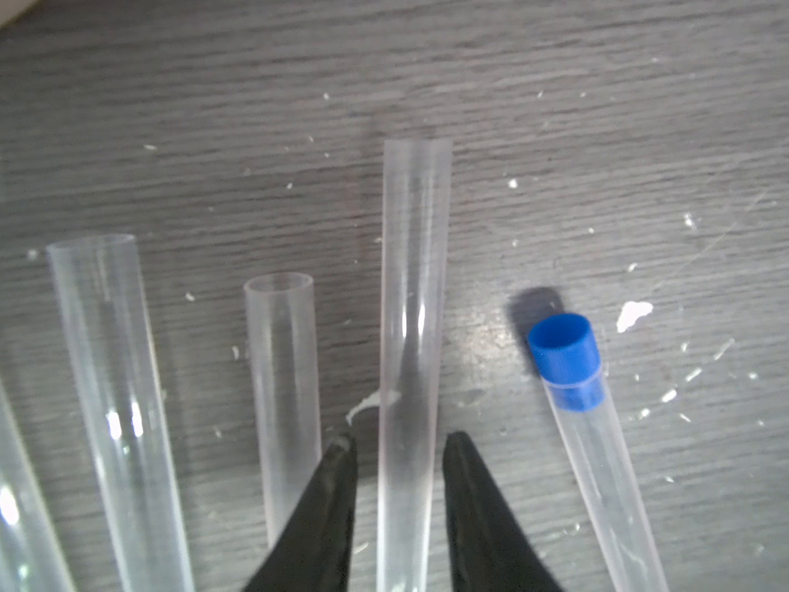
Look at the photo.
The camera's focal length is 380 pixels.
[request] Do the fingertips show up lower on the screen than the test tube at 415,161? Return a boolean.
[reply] True
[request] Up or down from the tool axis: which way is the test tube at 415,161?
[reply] up
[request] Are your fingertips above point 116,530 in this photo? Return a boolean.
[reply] True
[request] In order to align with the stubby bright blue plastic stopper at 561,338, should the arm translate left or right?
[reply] right
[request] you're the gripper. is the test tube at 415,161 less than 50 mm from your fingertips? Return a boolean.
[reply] False
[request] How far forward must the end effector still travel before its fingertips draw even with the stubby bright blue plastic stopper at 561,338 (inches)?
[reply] 0.5
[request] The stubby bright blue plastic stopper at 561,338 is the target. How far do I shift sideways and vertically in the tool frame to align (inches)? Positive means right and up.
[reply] (1.7, 1.1)
